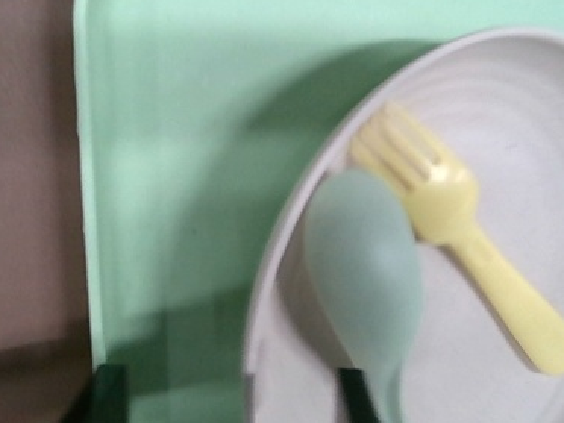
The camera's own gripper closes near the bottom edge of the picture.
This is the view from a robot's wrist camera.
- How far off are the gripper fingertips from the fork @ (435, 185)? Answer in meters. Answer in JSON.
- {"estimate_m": 0.095}
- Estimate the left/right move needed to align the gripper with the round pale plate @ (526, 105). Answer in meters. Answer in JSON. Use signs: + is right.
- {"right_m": 0.104}
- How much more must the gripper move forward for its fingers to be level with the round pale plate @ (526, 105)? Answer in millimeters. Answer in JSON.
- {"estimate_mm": 54}
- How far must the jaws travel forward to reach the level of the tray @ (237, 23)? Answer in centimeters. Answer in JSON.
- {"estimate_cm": 1.7}
